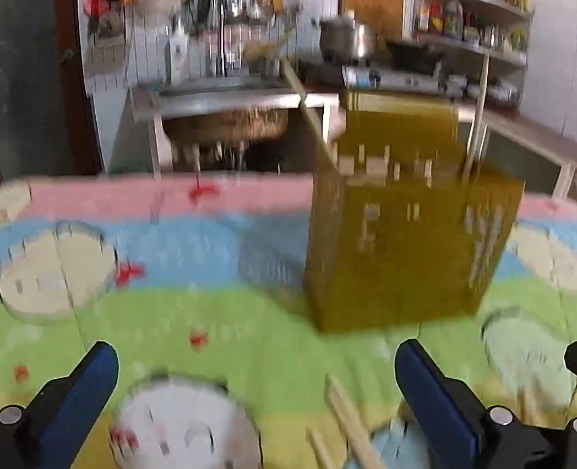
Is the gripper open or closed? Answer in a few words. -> It is open.
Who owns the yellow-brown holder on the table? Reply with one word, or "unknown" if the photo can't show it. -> Unknown
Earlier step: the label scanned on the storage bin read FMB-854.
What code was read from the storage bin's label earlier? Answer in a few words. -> FMB-854
The yellow-brown slotted holder seen at (x=403, y=241) — depth? Use a full sentence. -> The distance from the camera to the yellow-brown slotted holder seen at (x=403, y=241) is 21.5 centimetres.
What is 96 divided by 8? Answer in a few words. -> It is 12.
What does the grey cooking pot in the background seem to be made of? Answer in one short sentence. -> It seems to be made of metal.
